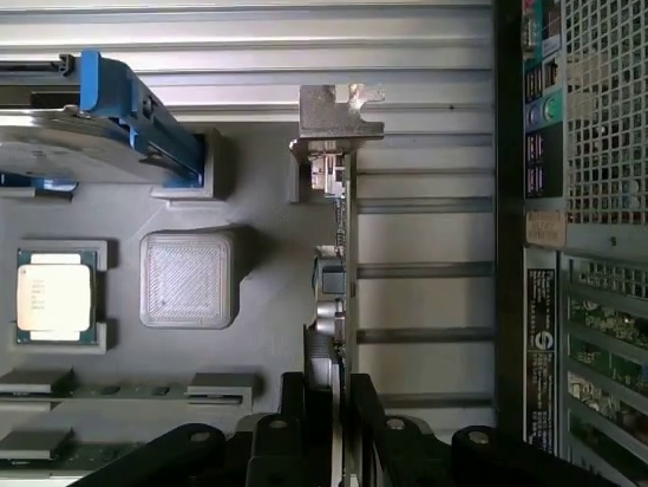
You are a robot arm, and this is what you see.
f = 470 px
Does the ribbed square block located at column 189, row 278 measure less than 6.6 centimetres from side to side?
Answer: yes
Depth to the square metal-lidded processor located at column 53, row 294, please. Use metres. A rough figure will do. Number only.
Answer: 0.26
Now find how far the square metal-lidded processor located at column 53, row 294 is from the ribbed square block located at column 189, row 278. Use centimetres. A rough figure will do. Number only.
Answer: 17
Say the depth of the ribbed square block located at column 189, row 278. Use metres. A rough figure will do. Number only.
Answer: 0.14
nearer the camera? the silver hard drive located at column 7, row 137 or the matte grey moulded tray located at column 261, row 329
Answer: silver hard drive
